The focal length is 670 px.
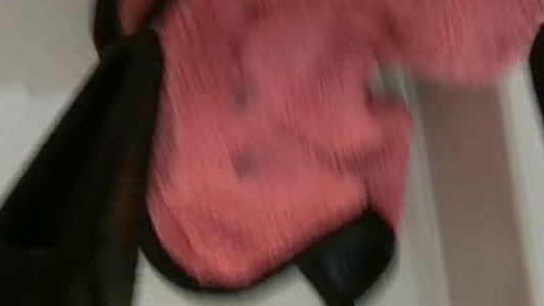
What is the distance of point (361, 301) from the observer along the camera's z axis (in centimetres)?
24.9

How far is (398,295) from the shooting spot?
26.5 cm

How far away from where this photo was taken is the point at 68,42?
0.765 feet

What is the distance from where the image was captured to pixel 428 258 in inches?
10.23
